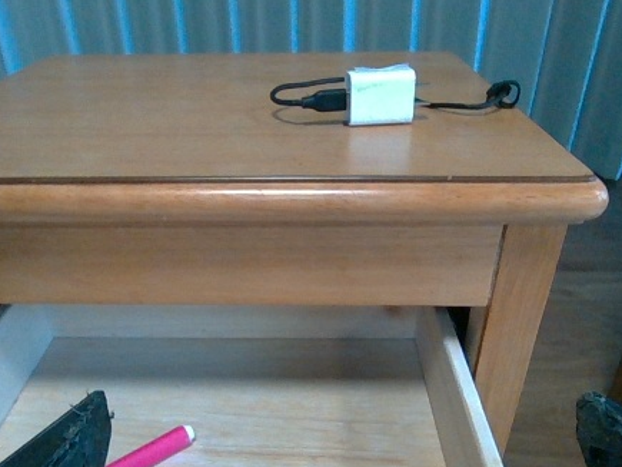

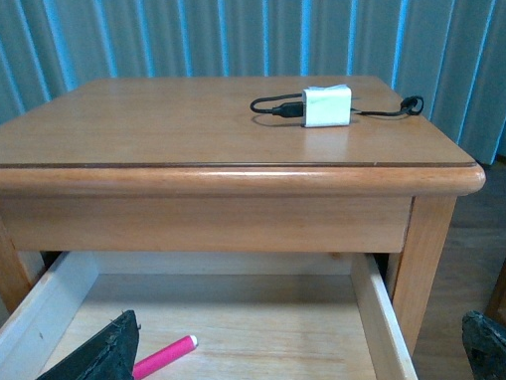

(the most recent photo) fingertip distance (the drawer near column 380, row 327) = 0.292m
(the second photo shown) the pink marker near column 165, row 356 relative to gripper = left: 0.106m / down: 0.240m / forward: 0.208m
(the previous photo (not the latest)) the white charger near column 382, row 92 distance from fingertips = 0.337m
